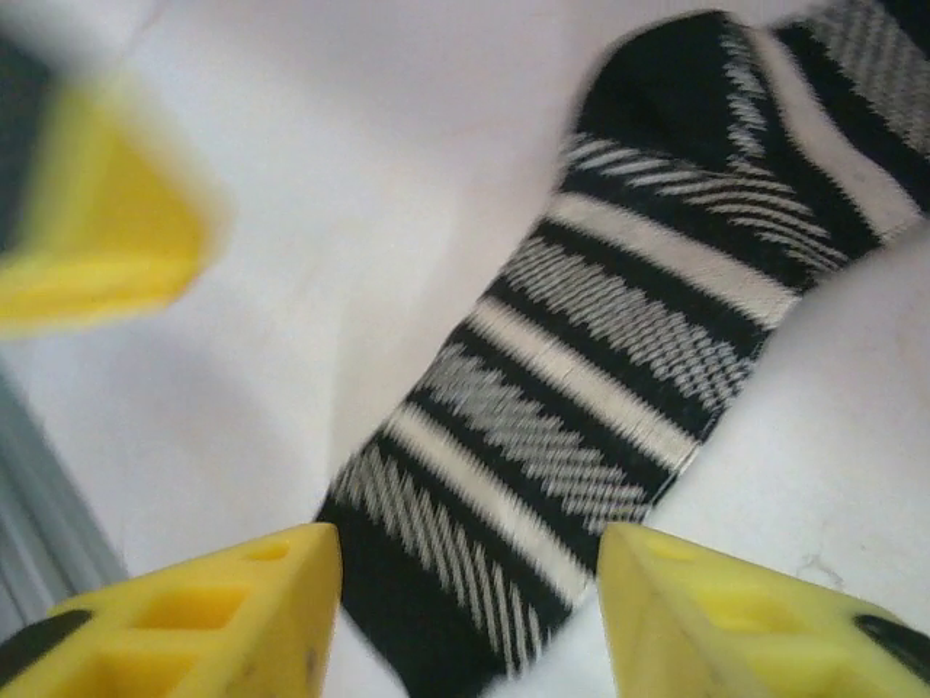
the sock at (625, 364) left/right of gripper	Right
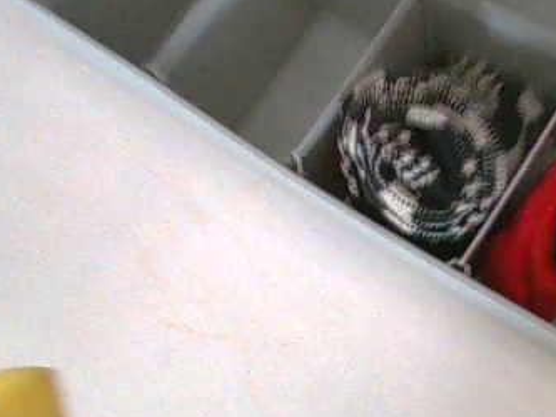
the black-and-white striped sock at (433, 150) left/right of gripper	Right
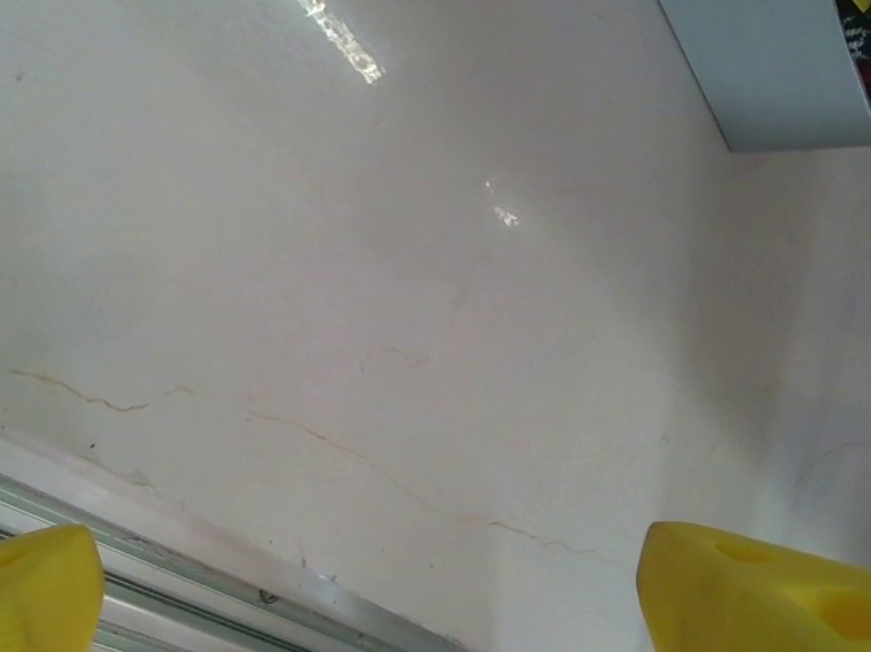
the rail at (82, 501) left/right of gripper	Left
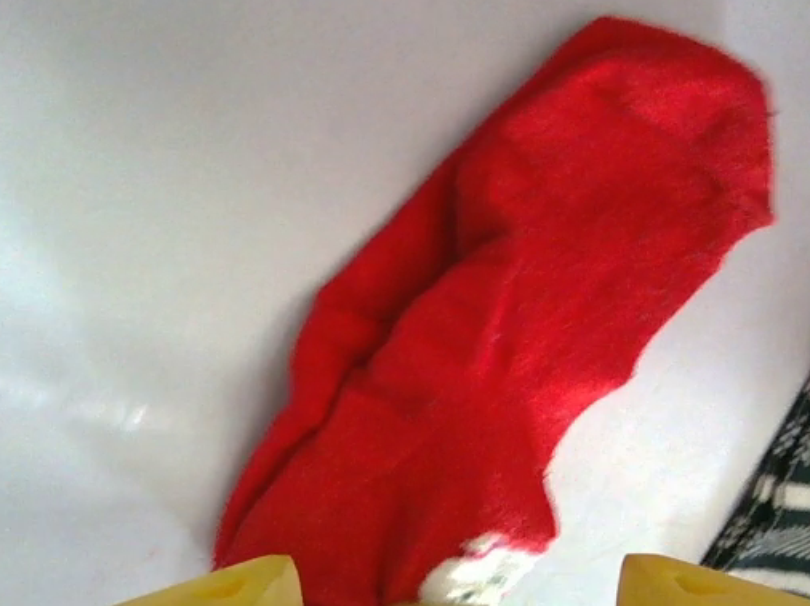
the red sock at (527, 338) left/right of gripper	Right
